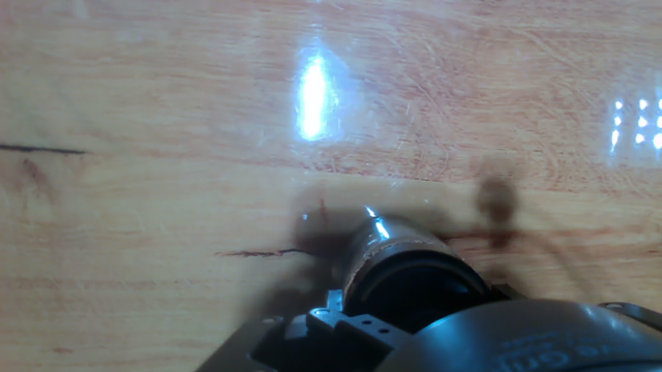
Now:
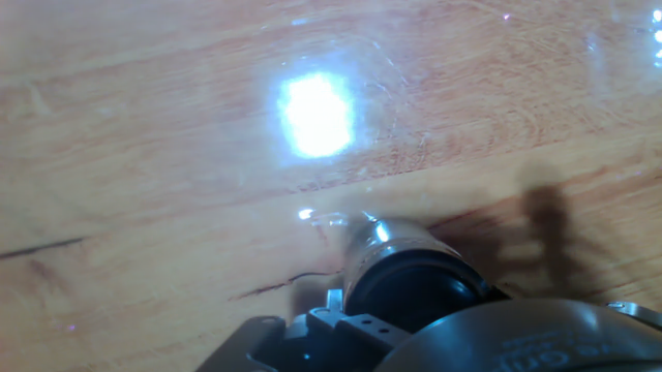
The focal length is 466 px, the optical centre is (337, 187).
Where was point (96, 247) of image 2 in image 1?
[96, 165]
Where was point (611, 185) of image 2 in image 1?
[608, 247]
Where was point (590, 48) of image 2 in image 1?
[626, 112]
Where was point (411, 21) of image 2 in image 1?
[469, 36]
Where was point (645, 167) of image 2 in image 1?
[644, 239]
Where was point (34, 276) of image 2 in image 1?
[24, 176]
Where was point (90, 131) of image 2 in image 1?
[124, 48]
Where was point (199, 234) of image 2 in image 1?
[203, 181]
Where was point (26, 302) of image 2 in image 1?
[8, 200]
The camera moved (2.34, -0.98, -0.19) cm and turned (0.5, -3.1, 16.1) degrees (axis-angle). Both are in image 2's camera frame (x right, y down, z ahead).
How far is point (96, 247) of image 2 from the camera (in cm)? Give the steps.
In image 1: (96, 165)
Lens distortion: small
Without the rotation = (96, 165) rotated by (-0.5, 3.1, -16.1) degrees = (131, 232)
Shift in x = 131 − 96 = 35 px
Pixels from centre = 131 − 337 = -206 px
Depth = (focal length × move right − pixels from centre × move ahead) ÷ shift = (466 × 2.34 − (-206) × (-0.19)) ÷ 35 = (1090.44 − 39.14) ÷ 35 = 1051.3 ÷ 35 = 30.0 cm
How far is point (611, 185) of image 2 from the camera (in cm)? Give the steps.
In image 1: (608, 247)
Lens distortion: small
Without the rotation = (608, 247) rotated by (-0.5, 3.1, -16.1) degrees = (650, 169)
Shift in x = 650 − 611 = 39 px
Pixels from centre = 650 − 337 = 313 px
Depth = (focal length × move right − pixels from centre × move ahead) ÷ shift = (466 × 2.34 − 313 × (-0.19)) ÷ 39 = (1090.44 − (-59.47)) ÷ 39 = 1149.91 ÷ 39 = 29.5 cm
